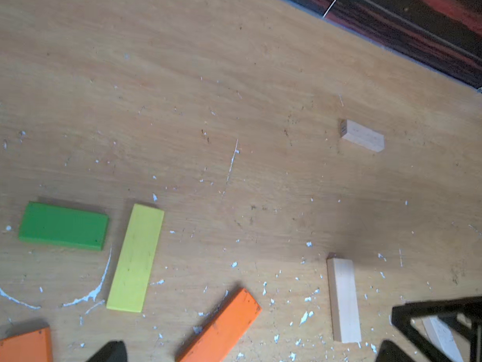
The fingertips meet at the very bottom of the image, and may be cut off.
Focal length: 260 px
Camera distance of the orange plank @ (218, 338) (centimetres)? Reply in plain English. Along the camera's viewing axis, the orange plank @ (218, 338) is 24.8 cm out.
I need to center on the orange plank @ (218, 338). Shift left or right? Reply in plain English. To center on the orange plank @ (218, 338), the arm must translate left.
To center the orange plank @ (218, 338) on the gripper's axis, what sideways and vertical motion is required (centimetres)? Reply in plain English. To center the orange plank @ (218, 338) on the tool axis, the gripper moves 2.4 cm to the left and 12.9 cm down.
